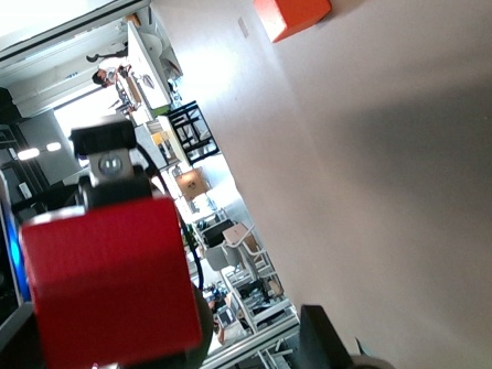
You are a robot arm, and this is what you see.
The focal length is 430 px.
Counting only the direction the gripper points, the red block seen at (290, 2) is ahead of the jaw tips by 241 millimetres.
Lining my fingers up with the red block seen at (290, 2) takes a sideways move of 89 millimetres right.
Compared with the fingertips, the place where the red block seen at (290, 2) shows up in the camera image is higher.
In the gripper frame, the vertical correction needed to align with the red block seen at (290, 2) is 174 millimetres up.
